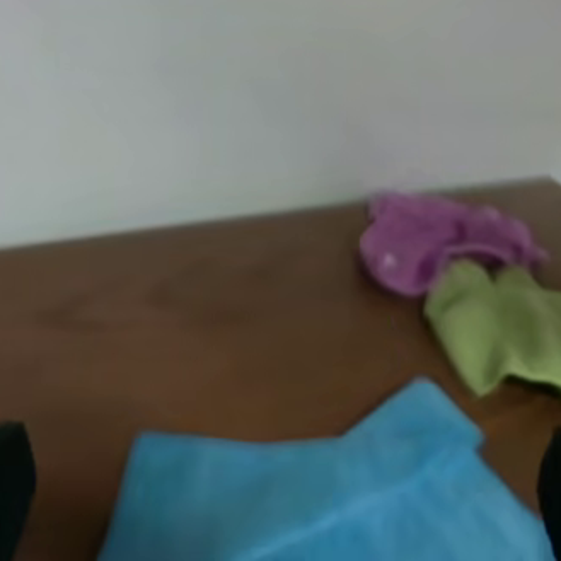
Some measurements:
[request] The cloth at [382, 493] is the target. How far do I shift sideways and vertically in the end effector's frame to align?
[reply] Right: 73 mm, then down: 256 mm
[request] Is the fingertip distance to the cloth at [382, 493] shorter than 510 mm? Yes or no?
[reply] Yes
